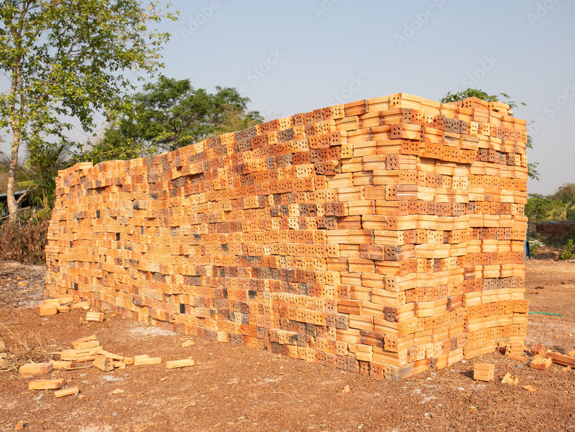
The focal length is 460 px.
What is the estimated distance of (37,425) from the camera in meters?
4.42

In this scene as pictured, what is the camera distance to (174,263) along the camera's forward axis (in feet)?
25.9

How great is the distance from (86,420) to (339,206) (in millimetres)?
3475

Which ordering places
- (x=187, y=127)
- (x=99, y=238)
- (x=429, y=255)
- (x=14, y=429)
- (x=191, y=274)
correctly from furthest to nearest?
(x=187, y=127)
(x=99, y=238)
(x=191, y=274)
(x=429, y=255)
(x=14, y=429)

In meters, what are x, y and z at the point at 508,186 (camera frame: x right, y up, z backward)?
(2.92, 0.38, -6.14)

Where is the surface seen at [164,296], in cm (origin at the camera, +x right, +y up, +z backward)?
(-216, -142, -811)

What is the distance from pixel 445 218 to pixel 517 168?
5.15 feet

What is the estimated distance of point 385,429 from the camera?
4.07 metres

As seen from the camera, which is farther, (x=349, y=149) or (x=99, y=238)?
(x=99, y=238)

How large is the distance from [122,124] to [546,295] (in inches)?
763

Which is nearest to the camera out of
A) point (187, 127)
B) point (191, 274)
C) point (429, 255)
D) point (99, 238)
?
point (429, 255)

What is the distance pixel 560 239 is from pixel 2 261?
21.4 meters

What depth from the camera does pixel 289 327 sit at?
19.9ft

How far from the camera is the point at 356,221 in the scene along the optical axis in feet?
17.8

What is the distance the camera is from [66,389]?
206 inches

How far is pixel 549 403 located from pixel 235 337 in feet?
13.3

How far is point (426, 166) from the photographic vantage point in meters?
5.34

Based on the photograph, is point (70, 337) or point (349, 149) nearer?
point (349, 149)

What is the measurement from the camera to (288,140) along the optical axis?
19.8ft

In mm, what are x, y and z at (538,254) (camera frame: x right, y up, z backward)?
(10029, -1524, -18593)

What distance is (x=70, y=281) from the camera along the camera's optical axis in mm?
10774

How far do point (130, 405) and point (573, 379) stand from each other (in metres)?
4.85

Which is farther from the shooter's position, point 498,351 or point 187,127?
point 187,127
